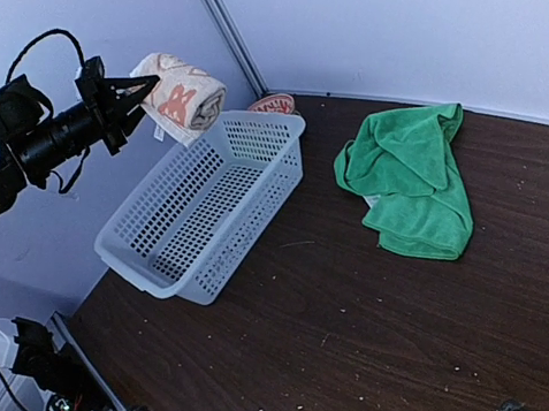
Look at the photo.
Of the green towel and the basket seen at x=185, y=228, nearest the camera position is the green towel.
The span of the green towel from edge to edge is 16 cm.
